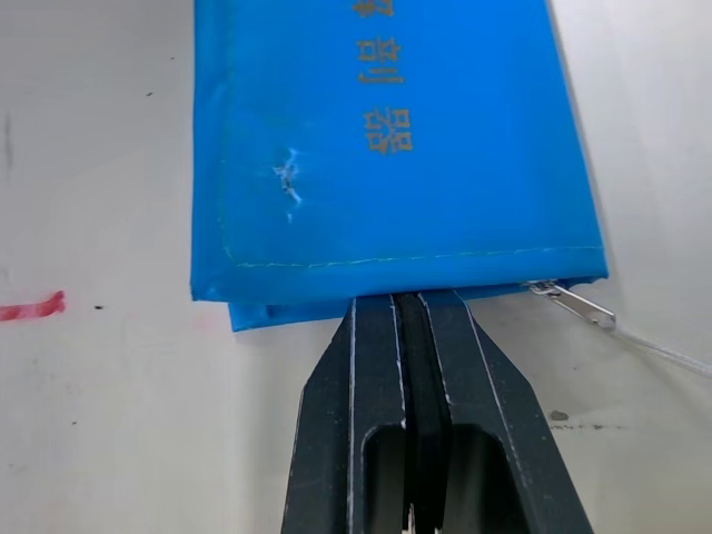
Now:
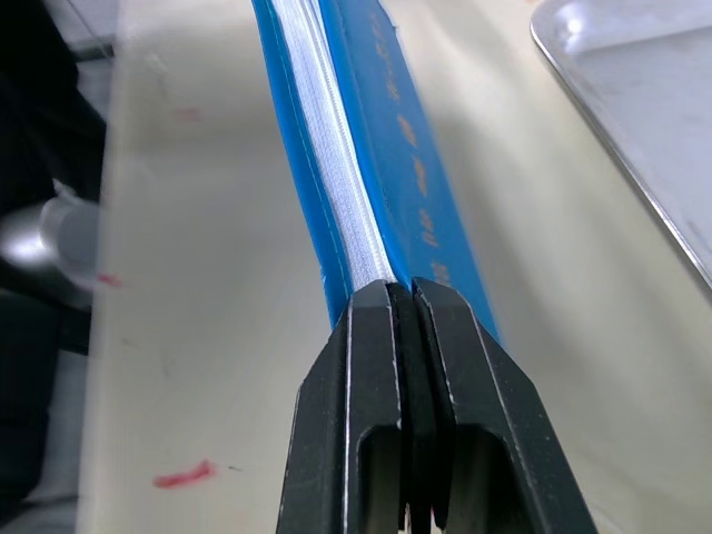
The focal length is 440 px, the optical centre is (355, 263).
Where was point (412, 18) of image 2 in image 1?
out of view
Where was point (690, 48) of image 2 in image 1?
out of view
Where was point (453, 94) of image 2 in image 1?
out of view
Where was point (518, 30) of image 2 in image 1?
out of view
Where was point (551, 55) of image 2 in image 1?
out of view
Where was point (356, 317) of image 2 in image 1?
on the gripper
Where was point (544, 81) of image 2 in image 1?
out of view
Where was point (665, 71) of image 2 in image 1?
out of view
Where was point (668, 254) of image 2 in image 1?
out of view
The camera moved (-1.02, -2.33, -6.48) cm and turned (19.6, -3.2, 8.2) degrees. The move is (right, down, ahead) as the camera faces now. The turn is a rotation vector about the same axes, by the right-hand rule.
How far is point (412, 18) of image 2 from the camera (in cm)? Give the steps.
In image 1: out of view, so can't triangulate
Depth ≈ 29.5 cm
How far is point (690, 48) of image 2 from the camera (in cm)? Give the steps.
In image 1: out of view, so can't triangulate
Depth ≈ 25.6 cm
